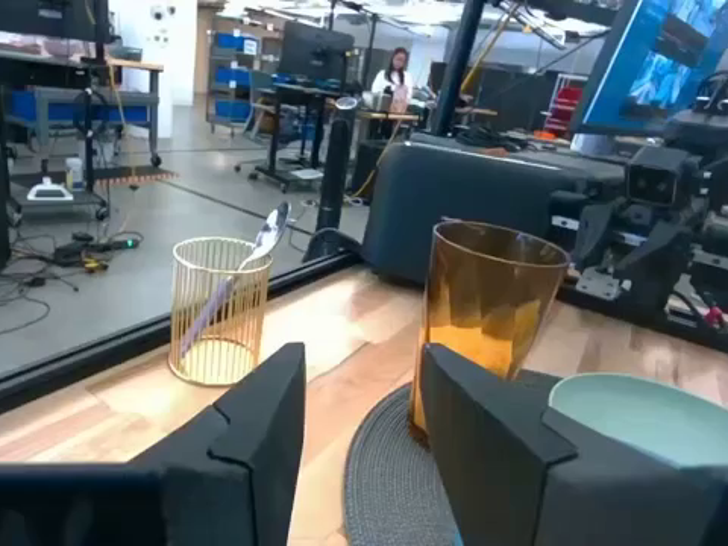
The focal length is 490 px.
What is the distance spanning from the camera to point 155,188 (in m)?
4.084

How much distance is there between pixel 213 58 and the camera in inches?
206.65

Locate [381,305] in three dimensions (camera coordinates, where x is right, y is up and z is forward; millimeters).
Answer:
(19, -39, 588)

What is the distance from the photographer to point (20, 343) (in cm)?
177.9

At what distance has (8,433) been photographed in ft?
0.988

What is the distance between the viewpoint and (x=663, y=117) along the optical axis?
3.843 ft

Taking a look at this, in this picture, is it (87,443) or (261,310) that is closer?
(87,443)

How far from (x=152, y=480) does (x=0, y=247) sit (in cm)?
290.4

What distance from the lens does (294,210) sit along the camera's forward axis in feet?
12.481

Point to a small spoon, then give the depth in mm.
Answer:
[266, 240], 398 mm

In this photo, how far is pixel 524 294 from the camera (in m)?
0.310

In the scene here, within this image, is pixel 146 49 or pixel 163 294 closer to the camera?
pixel 163 294

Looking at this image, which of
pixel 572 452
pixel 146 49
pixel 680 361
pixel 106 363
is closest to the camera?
pixel 572 452

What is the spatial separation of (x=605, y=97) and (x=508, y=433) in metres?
1.006

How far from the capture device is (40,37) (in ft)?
8.694

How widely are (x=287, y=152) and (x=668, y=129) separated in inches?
200.14

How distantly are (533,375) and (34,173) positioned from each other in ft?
12.750

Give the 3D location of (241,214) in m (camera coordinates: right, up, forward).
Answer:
(-0.972, 0.461, 3.827)
